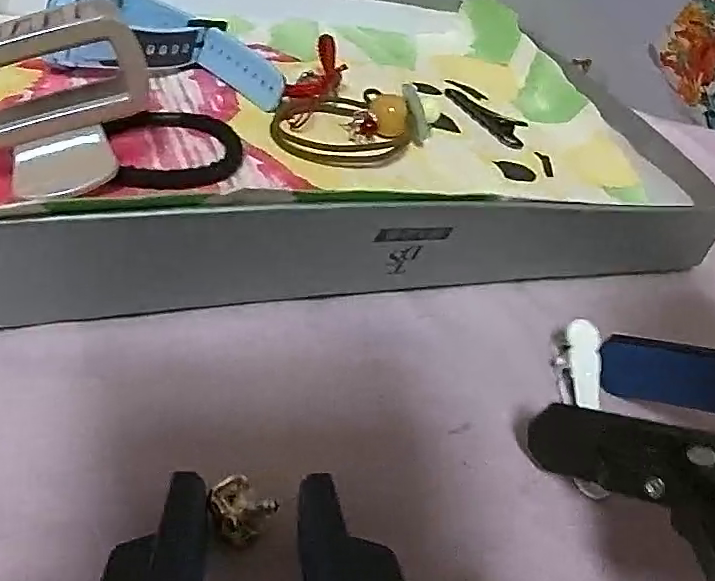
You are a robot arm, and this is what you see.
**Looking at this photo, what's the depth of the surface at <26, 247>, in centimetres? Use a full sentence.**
The surface at <26, 247> sits 11.9 centimetres from the camera.

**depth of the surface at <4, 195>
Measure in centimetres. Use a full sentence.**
Looking through the camera, the surface at <4, 195> is about 16.2 centimetres away.

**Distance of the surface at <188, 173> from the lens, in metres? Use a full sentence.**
From the viewpoint of this photo, the surface at <188, 173> is 0.191 metres away.

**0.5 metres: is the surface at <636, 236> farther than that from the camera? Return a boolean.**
False

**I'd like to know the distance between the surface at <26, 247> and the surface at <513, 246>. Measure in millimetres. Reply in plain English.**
Straight-line distance, the surface at <26, 247> to the surface at <513, 246>: 138 millimetres.

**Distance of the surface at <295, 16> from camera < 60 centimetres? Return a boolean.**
True

